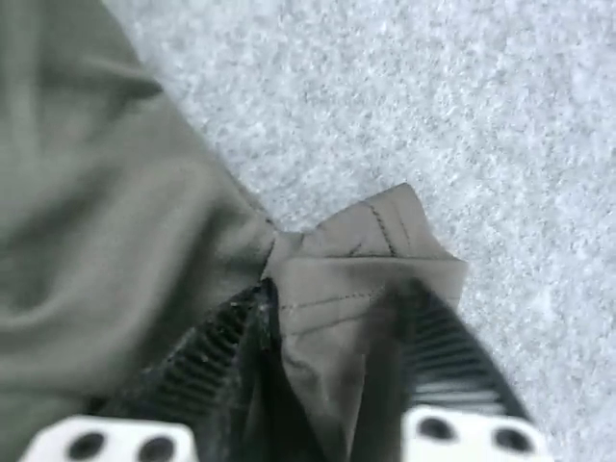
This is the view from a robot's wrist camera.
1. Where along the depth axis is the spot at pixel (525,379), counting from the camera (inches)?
6.7
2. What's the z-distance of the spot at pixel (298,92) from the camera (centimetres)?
11.8
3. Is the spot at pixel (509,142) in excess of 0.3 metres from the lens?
no
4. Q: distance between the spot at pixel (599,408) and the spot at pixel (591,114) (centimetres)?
12.9
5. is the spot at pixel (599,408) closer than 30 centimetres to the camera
yes
